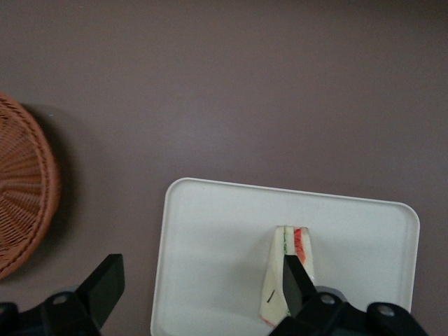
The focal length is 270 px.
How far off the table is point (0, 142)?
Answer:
Its height is 17 mm.
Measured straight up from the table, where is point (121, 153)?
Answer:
It's 0 mm up.
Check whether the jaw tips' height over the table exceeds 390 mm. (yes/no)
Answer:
no
